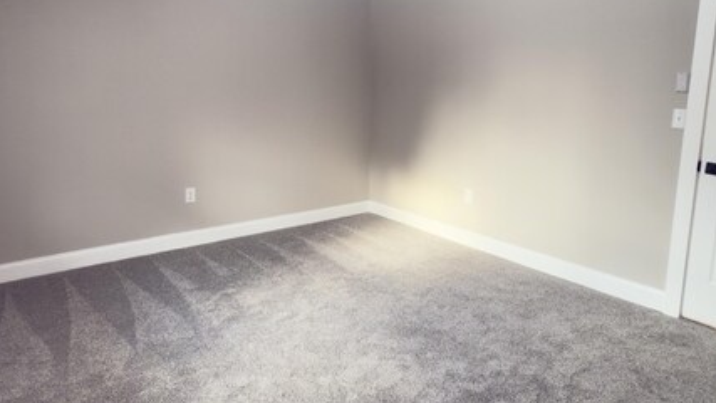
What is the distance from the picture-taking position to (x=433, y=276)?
137 inches

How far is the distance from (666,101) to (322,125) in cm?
293

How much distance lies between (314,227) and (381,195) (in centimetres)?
83

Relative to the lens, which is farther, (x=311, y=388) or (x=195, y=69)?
(x=195, y=69)

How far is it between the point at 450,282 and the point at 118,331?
6.71 feet

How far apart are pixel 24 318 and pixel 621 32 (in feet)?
12.8

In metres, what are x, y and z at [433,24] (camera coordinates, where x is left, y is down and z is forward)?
(-0.66, -1.54, 4.04)

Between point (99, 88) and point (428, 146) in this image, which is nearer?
point (99, 88)

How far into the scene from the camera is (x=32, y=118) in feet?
10.9

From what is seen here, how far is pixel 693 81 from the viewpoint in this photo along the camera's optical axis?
252 cm

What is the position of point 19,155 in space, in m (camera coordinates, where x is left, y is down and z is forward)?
(2.24, -0.32, 3.32)

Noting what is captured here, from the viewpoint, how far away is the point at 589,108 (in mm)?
3041

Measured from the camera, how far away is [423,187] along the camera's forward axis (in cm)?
447

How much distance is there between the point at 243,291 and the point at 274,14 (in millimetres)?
2392

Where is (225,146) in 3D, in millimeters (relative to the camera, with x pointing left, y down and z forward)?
(1111, -472, 4132)

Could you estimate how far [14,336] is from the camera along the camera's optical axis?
272cm

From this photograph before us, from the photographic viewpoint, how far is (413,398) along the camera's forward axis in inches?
84.1

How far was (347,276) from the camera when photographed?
349cm

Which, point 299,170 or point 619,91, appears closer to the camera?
point 619,91

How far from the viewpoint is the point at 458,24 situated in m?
3.81

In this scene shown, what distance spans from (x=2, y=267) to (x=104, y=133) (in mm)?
1087

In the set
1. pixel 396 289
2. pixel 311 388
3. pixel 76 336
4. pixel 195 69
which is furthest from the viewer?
pixel 195 69

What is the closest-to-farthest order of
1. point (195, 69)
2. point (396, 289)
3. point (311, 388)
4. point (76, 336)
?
point (311, 388)
point (76, 336)
point (396, 289)
point (195, 69)
